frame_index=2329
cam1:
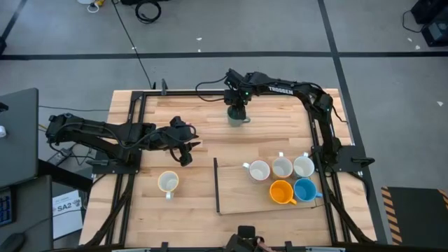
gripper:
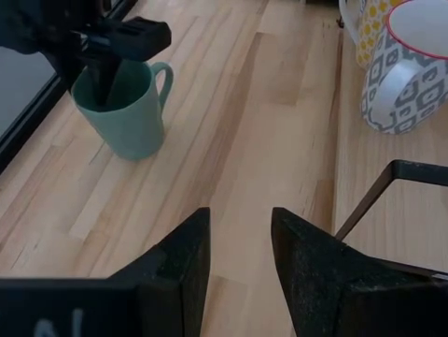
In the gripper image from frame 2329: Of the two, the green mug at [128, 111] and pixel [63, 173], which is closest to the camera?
the green mug at [128, 111]
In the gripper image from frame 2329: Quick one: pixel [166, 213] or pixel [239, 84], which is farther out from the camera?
pixel [239, 84]
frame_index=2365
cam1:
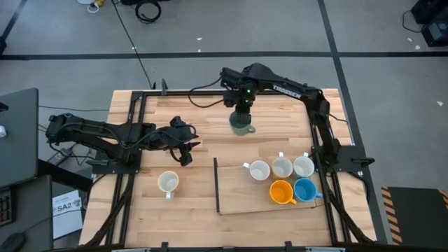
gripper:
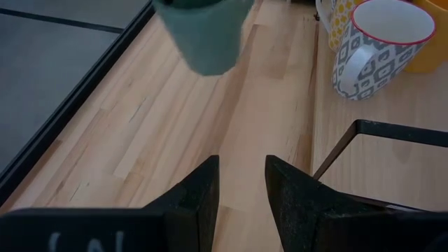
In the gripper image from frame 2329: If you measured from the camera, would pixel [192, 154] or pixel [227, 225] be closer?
pixel [227, 225]
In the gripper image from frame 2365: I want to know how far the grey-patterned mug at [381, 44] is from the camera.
around 0.234 metres
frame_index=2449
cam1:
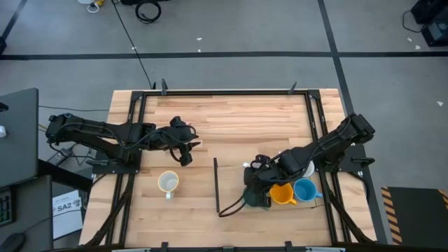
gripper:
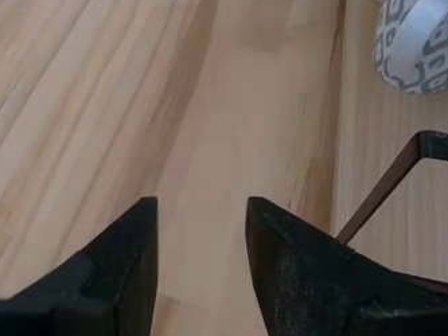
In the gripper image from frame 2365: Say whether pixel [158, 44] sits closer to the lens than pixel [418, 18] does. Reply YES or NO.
NO
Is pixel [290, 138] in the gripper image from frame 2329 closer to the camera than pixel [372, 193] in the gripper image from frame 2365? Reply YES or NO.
NO
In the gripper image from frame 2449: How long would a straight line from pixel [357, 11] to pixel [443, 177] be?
around 0.168 metres
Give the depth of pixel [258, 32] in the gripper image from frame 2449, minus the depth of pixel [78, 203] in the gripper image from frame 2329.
0.076 metres
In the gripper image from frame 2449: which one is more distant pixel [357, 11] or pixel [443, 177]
pixel [357, 11]
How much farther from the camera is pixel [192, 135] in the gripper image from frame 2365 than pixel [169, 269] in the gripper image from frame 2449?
0.049 metres
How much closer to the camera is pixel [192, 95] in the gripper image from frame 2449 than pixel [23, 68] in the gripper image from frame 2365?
1.179 metres
